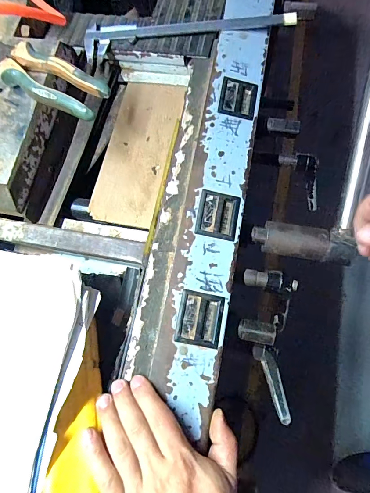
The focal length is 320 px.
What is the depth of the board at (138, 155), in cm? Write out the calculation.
Edge pixels: (156, 84), (117, 225)
Physical span ≈ 20.6 cm
Span in the image = √((156 − 117)² + (225 − 84)²) = 146 px
Depth = focal length × physical span ÷ span in the image = 320 × 20.6 ÷ 146 = 45.2 cm
